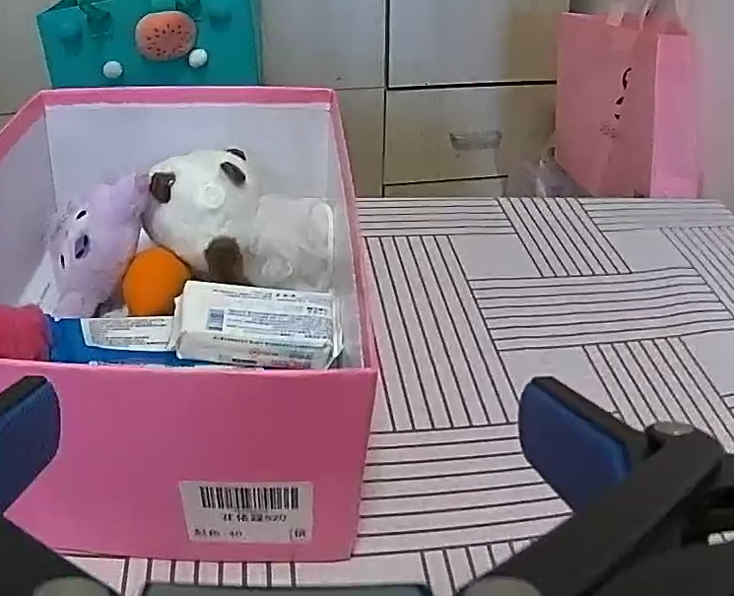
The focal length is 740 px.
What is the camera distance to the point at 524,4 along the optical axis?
3.977 feet

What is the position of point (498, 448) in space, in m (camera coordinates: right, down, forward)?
(0.067, 0.077, 0.365)

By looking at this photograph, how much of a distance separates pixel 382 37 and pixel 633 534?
121.1 centimetres

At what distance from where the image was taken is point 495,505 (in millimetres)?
334

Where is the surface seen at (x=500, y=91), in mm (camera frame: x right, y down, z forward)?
(251, -373, 1299)

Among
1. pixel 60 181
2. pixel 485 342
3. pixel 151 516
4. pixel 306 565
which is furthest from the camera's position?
pixel 60 181

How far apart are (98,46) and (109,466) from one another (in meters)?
0.814

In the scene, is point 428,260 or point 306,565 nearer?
point 306,565

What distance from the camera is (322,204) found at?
461 mm

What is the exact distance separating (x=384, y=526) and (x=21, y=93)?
1.071 m

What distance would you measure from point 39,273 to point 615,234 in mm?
425

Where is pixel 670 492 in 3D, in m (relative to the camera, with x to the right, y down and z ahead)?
(0.037, 0.024, 0.083)

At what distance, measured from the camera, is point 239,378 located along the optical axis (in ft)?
0.777

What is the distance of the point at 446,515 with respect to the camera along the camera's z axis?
12.88 inches

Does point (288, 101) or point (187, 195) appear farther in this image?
point (288, 101)

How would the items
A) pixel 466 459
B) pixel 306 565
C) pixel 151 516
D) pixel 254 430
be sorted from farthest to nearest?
pixel 466 459 → pixel 306 565 → pixel 151 516 → pixel 254 430

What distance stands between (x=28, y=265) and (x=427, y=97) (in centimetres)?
95.7

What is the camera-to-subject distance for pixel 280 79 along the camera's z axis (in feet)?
3.916

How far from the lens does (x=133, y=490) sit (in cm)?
26.5

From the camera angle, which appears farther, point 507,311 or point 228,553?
point 507,311

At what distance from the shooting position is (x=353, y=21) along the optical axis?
3.827 feet

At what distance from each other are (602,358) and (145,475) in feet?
0.921

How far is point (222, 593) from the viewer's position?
6.3cm
